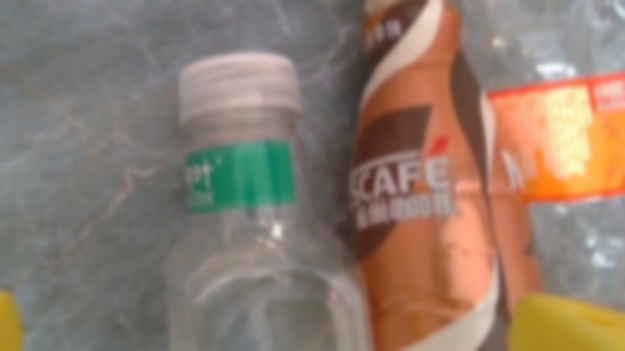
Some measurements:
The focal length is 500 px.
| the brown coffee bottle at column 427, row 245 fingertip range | 3 inches. |
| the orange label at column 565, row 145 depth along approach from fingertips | 3 inches. |
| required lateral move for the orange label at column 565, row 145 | Right. |
